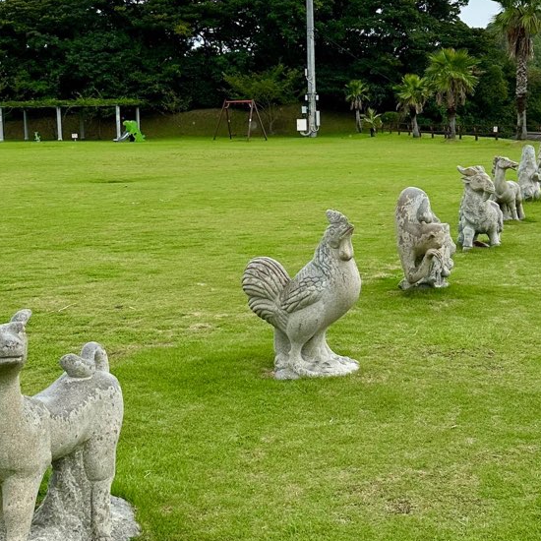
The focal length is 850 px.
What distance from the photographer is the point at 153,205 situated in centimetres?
1840

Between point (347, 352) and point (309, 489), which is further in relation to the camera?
point (347, 352)

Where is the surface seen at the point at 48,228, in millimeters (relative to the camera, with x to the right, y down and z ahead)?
(-3972, -748, 15220)

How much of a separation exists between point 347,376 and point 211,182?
54.3 ft

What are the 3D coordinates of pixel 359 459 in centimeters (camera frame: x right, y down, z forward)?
(57, 120, 542)

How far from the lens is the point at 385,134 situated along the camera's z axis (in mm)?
51890

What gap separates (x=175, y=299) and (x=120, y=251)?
11.2 feet

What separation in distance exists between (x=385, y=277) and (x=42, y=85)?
153ft

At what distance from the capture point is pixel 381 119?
54295 millimetres

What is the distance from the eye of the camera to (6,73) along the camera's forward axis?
177 feet

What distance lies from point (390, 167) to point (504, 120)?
3244 cm

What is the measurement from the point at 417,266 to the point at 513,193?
6.70m

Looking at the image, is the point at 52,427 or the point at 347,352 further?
the point at 347,352

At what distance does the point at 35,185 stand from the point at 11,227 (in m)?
7.40

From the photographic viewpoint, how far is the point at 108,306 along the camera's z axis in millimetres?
9565

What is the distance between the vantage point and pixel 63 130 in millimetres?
56692

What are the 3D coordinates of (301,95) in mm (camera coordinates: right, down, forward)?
(2029, -11434, 55713)

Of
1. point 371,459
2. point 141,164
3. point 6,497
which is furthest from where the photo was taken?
point 141,164

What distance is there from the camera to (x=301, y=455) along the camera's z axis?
549 centimetres

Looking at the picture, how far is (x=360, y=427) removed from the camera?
593 cm

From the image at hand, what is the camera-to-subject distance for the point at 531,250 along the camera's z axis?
1303 cm

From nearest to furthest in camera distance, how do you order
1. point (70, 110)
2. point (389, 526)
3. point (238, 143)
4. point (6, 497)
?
point (6, 497) < point (389, 526) < point (238, 143) < point (70, 110)

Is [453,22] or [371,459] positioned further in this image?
[453,22]
